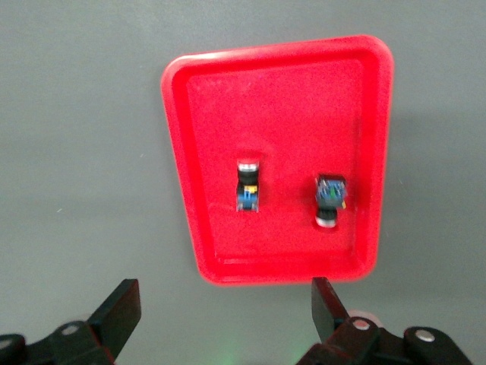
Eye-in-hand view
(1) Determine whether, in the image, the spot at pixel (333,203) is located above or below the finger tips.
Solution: above
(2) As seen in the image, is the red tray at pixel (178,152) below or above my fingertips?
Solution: above
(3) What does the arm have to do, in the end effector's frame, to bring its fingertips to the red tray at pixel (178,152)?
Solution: 0.077m left; 0.086m up; 0.230m forward
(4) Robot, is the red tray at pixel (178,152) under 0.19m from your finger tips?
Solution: no
